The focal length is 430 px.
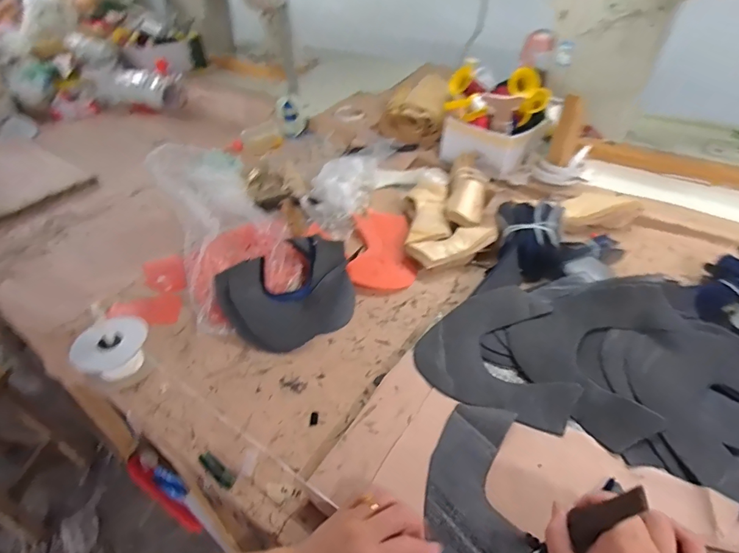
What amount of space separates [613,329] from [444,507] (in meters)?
0.306

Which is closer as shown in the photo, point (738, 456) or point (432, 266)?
point (738, 456)

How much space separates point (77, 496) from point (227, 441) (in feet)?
3.138

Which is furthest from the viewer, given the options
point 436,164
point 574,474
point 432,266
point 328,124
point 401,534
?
point 328,124

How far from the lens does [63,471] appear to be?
3.784ft

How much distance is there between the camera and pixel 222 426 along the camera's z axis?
0.518 m

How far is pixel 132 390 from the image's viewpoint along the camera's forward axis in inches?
21.97

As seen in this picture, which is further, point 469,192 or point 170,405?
point 469,192

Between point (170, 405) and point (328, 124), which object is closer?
point (170, 405)

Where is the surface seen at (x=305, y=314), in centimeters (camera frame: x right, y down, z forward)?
(-9.4, 5.6, 62.3)

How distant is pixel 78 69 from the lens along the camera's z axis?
1.249 meters

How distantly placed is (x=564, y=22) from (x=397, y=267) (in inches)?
26.05

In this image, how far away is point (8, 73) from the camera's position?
3.846 ft

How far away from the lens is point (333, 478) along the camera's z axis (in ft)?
1.477

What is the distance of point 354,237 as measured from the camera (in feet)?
2.518

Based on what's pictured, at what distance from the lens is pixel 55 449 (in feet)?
3.651

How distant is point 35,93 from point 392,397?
1.431 m

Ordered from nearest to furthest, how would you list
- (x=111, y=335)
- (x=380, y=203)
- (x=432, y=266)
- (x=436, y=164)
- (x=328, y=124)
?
1. (x=111, y=335)
2. (x=432, y=266)
3. (x=380, y=203)
4. (x=436, y=164)
5. (x=328, y=124)

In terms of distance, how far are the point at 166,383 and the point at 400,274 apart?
1.260 ft

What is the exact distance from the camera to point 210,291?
663mm

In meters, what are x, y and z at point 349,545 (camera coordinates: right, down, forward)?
(-0.017, 0.234, 0.371)

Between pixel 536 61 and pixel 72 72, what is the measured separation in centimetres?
127.3

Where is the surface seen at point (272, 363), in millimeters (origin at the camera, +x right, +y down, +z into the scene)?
(-133, 120, 585)
